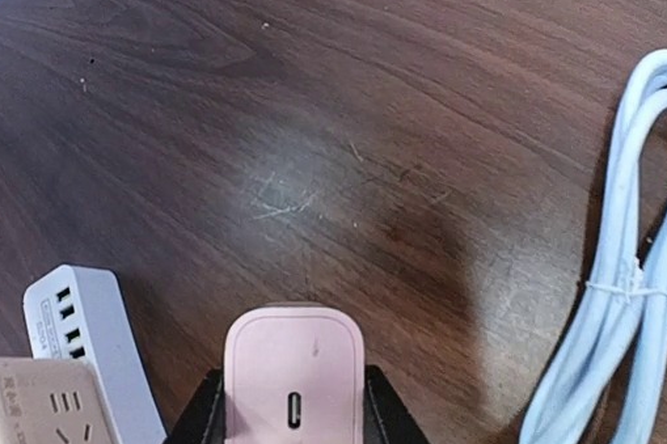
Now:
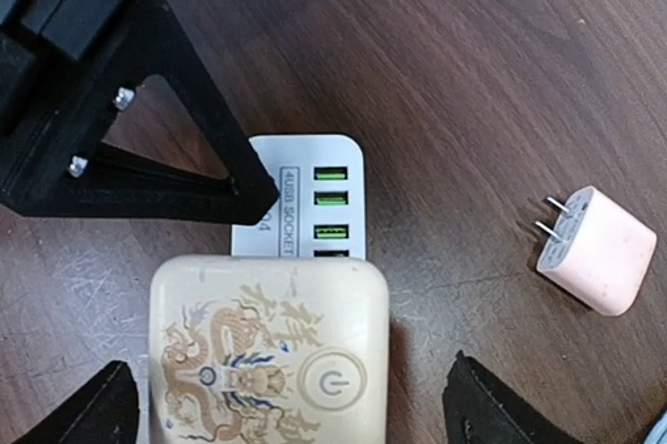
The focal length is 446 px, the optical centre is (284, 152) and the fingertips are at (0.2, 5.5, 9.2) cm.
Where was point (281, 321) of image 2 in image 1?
out of view
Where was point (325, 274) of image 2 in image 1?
out of view
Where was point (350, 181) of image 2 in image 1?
[72, 296]
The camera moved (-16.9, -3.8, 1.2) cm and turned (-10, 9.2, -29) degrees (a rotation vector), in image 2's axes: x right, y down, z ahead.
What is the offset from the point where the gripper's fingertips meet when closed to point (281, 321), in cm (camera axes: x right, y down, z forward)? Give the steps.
In image 1: out of view, so can't triangulate
Depth by eye ≈ 9.4 cm
Right of the camera ≈ -0.1 cm
Down from the camera ≈ 3.7 cm
From the fingertips = (right, down, depth) - fingertips = (-0.1, 3.7, 9.4) - (0.2, 5.5, 9.2) = (-0.3, -1.8, 0.2) cm
Between the fingers? maybe
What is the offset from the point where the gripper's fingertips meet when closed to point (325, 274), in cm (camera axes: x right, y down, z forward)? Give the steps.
In image 1: out of view, so can't triangulate
Depth by eye ≈ 9.7 cm
Right of the camera = (x - centre x) × depth / focal length = (325 - 284) × 9.7 / 446 = 0.9 cm
Down from the camera = (y - centre y) × depth / focal length = (274 - 152) × 9.7 / 446 = 2.7 cm
From the fingertips = (right, down, depth) - fingertips = (0.9, 2.7, 9.7) - (0.2, 5.5, 9.2) = (0.7, -2.8, 0.5) cm
Between the fingers? no
